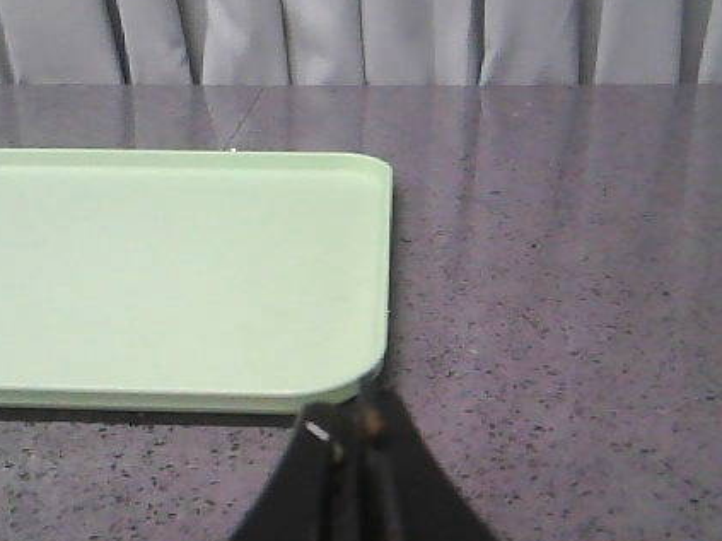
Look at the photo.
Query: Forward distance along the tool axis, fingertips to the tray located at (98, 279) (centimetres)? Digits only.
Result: 24.9
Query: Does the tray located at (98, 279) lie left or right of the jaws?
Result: left
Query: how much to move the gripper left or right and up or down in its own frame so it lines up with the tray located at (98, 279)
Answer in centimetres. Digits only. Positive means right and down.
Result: (-11.3, 8.2)
